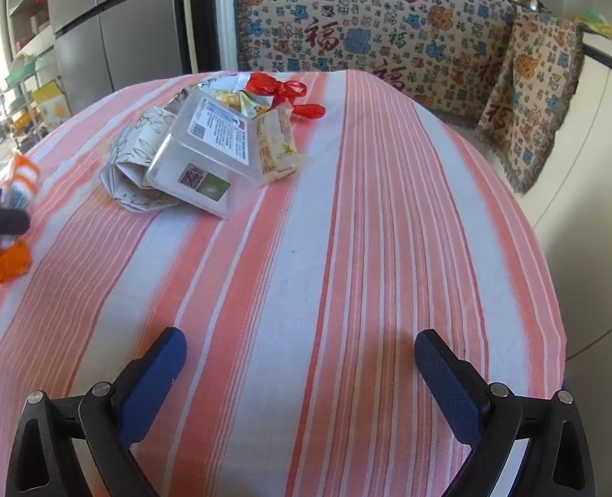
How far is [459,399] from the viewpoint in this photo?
67mm

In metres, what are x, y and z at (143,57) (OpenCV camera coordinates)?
(-0.626, -0.753, 0.737)

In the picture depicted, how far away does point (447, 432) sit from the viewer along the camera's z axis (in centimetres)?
8.0

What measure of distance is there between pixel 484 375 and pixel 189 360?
129 millimetres

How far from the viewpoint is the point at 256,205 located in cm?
16.1

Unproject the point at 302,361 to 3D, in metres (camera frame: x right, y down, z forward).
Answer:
(-0.001, 0.045, 0.103)

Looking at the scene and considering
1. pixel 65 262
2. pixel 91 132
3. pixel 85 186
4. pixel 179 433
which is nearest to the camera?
pixel 179 433

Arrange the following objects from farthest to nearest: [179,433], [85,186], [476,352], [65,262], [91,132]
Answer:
[91,132], [85,186], [65,262], [476,352], [179,433]

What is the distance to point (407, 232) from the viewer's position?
14.8 centimetres

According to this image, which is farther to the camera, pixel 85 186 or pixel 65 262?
pixel 85 186

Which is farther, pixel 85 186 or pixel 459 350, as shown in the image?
pixel 85 186

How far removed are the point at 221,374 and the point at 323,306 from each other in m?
0.053

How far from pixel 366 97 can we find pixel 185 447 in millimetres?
337

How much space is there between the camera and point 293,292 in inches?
4.87

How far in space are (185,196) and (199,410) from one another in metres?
0.105

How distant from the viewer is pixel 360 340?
110mm

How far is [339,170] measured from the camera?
18.6 centimetres

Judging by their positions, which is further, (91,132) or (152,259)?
(91,132)

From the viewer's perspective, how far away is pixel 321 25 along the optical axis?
2.185 feet

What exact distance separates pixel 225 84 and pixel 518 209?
26.1 centimetres

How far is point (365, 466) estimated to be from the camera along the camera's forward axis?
7.5cm

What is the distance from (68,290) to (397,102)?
351 millimetres

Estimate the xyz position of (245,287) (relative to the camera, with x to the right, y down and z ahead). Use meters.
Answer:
(-0.028, 0.018, 0.125)
